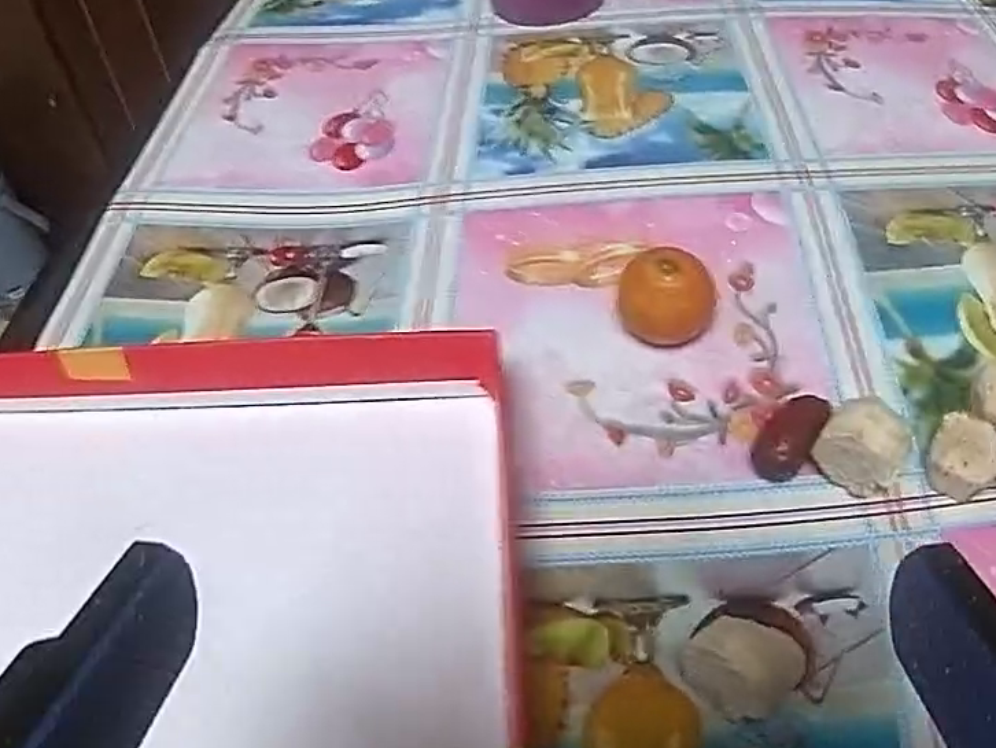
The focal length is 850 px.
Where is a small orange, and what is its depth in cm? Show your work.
Pixel: (670, 297)
Edges: (616, 297), (716, 297)
Apparent span = 716 - 616 = 100 px
True span: about 3.2 cm
Distance = focal length * true span / apparent span = 850 * 3.2 / 100 = 27.2 cm
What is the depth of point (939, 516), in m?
0.22
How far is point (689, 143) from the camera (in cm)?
34.8
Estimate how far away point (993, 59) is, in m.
0.38
